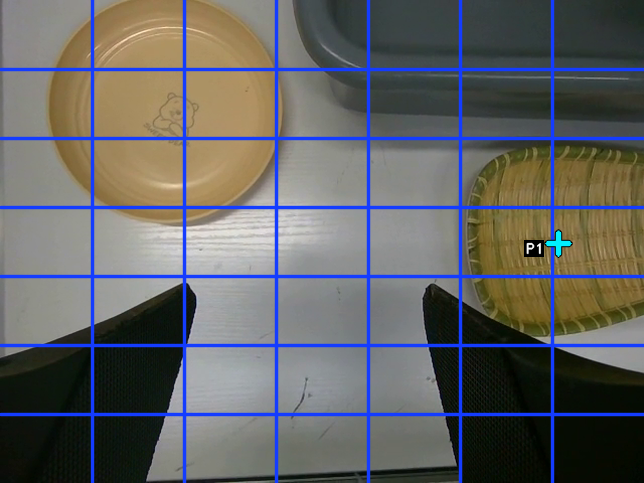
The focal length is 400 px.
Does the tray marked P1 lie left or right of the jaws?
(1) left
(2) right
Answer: (2)
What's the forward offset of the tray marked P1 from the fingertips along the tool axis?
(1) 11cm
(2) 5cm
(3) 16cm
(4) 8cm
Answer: (3)
